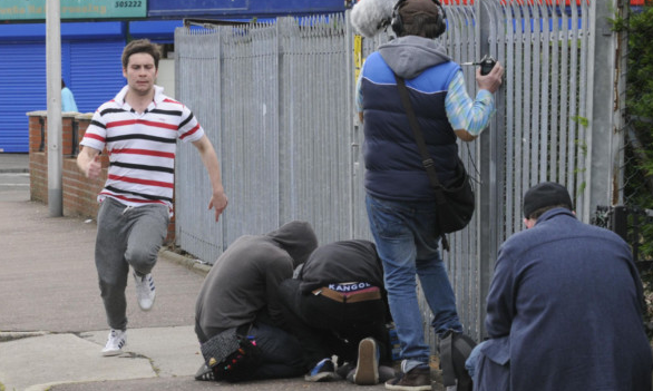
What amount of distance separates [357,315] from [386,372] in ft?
1.46

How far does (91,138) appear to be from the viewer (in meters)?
15.1

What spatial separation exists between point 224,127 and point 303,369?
9.22 m

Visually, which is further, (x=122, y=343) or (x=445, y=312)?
(x=122, y=343)

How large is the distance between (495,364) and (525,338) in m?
0.44

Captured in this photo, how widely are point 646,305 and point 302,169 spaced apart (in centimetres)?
865

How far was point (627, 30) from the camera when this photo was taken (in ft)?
38.3

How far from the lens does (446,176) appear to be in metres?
12.5

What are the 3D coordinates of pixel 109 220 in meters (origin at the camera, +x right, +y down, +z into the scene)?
(-1.36, 0.15, 15.37)

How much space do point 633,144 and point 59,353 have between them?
569 cm

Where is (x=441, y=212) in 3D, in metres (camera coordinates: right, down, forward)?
(0.59, 0.09, 12.42)

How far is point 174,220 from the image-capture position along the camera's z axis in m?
26.0

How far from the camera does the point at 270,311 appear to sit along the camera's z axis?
13967mm

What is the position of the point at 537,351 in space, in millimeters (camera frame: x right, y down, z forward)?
(817, 603, 9440)

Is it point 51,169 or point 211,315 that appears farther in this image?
point 51,169

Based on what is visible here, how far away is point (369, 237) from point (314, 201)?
2.63m

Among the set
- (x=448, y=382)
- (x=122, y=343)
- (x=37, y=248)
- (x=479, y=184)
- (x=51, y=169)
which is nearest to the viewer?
(x=448, y=382)

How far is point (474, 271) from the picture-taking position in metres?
13.9

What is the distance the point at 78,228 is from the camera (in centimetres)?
3090

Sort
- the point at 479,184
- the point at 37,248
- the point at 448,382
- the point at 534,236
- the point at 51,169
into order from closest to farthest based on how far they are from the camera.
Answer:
the point at 534,236, the point at 448,382, the point at 479,184, the point at 37,248, the point at 51,169

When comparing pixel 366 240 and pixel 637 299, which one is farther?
pixel 366 240

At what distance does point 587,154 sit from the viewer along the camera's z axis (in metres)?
11.9

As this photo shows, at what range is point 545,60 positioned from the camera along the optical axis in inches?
491
